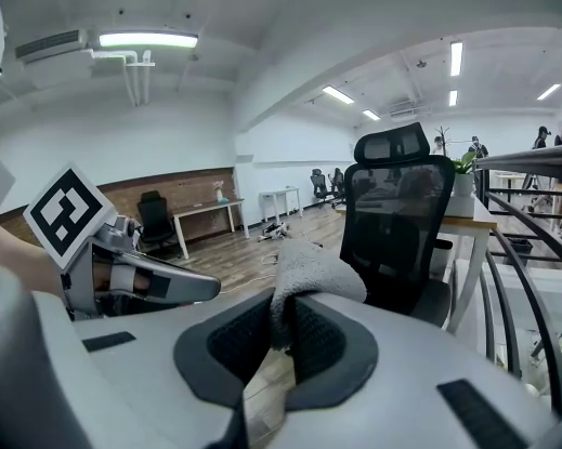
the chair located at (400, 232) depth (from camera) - 23.1 inches
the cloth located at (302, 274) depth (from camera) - 4.1 inches
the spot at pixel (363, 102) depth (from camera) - 163.3 inches
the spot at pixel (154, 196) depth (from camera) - 95.6 inches
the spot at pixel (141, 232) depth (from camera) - 86.9 inches
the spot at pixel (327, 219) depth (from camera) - 141.2 inches
